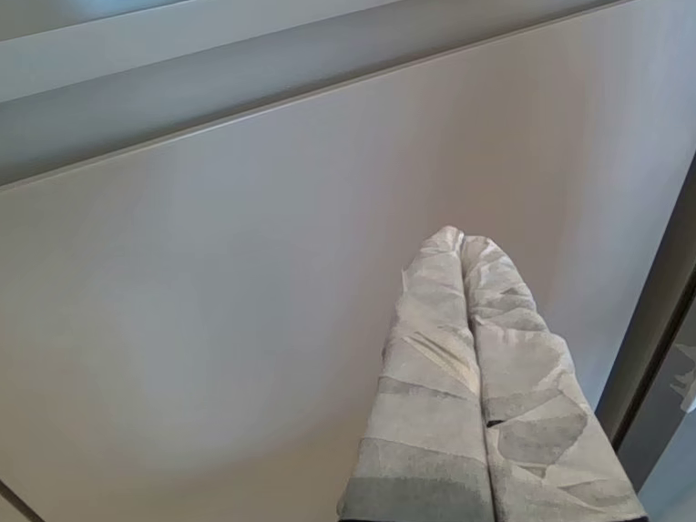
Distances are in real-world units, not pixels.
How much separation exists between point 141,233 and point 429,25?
0.17 metres

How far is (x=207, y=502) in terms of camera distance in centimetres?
41.3

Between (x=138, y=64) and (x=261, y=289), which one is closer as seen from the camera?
(x=138, y=64)

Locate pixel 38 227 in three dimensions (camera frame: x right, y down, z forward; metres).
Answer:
(-0.117, -0.013, 0.239)

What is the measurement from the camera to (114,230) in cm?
25.6

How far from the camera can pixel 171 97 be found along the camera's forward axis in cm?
25.2

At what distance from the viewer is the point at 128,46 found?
9.20 inches

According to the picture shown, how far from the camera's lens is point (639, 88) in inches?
15.14

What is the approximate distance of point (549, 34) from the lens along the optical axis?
0.31 metres

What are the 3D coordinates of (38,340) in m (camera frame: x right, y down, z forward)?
(-0.132, 0.034, 0.269)

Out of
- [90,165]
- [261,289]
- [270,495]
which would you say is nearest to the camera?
[90,165]

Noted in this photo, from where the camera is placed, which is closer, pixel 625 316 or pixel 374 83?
pixel 374 83

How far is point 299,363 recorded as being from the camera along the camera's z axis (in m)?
0.38

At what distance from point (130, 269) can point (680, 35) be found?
361mm

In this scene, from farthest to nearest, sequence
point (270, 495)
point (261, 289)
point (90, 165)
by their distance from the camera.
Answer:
point (270, 495) → point (261, 289) → point (90, 165)

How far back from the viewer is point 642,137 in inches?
16.75

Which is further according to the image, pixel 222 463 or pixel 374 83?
pixel 222 463

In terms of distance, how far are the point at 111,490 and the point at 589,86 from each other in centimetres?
37.0

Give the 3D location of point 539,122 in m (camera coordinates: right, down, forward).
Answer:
(0.116, -0.083, 0.349)

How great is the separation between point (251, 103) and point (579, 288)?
1.232ft

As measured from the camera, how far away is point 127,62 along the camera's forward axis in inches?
9.29

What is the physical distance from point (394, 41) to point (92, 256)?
0.545 ft

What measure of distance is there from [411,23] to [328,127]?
2.47 inches
